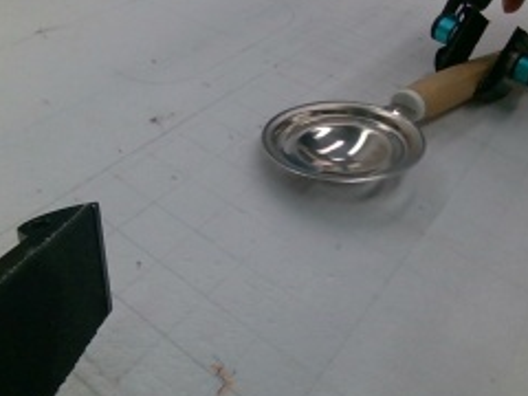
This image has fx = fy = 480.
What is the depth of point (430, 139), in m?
0.248
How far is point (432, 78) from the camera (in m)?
0.254
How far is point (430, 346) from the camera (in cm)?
16.2
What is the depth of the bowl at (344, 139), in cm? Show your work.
Physical size ≈ 7.7 cm
Edges: (262, 143), (425, 143)
Apparent size = 425 - 262 = 163 px
Depth = focal length · physical size / apparent size = 480 · 7.7 / 163 = 22.7 cm
